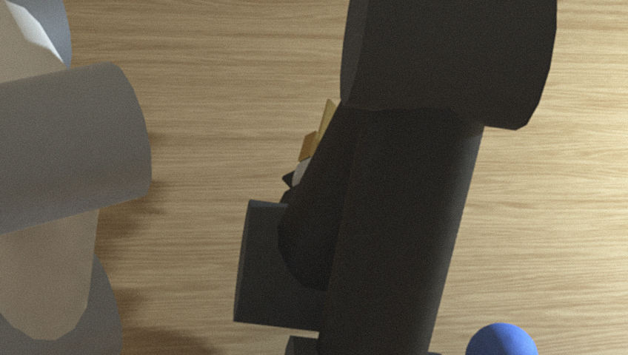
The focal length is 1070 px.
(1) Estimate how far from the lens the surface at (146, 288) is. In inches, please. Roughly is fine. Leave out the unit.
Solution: 40
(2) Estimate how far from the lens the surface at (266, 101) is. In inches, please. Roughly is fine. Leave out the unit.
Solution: 49
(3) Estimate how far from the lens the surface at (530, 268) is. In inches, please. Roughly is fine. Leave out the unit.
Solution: 44
